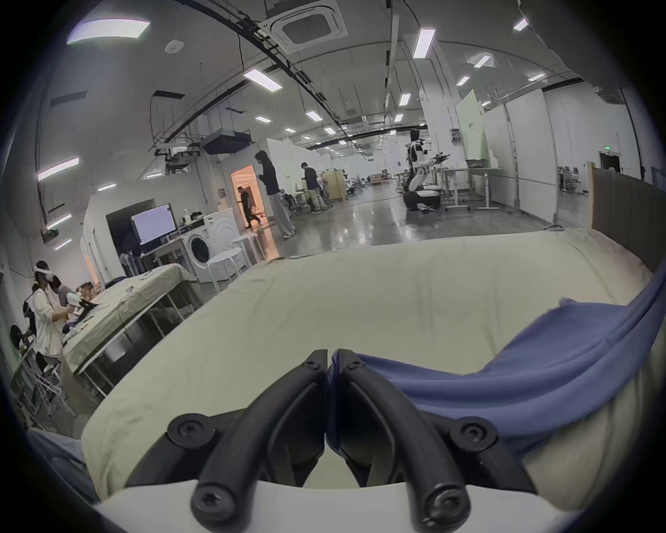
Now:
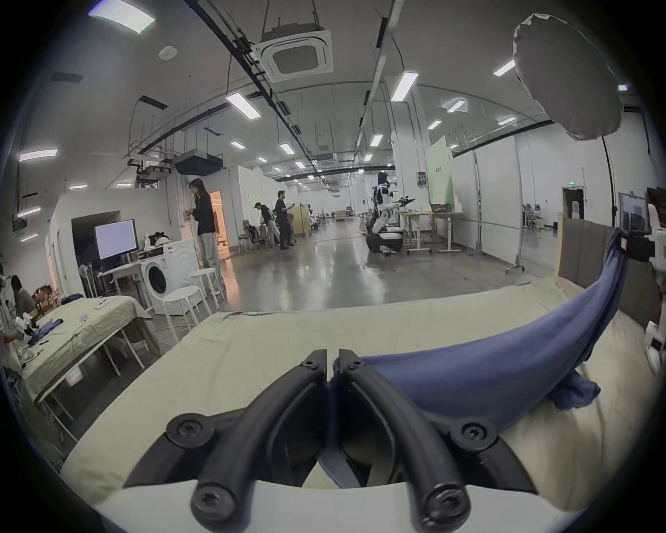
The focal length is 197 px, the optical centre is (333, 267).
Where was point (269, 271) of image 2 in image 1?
[308, 235]
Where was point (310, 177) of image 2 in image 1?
[342, 142]
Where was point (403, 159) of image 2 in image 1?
[434, 117]
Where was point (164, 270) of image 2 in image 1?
[207, 239]
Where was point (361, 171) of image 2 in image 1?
[393, 132]
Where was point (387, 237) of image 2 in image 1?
[424, 195]
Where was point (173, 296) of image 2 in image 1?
[217, 258]
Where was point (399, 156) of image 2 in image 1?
[430, 114]
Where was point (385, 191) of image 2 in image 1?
[419, 148]
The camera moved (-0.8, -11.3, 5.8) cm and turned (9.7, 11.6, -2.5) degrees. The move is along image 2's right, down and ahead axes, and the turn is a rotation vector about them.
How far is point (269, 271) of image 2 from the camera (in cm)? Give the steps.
Match in image 1: (308, 235)
Lens distortion: small
With the camera's turn undone = (308, 235) rotated by (-9.7, -11.6, 2.5) degrees = (267, 266)
Disparity in y = 266 − 271 = -5 px, too small to triangulate
Depth by eye ≈ 354.4 cm
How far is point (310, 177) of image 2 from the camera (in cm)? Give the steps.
Match in image 1: (342, 142)
Lens distortion: too large to triangulate
Depth by eye ≈ 716.8 cm
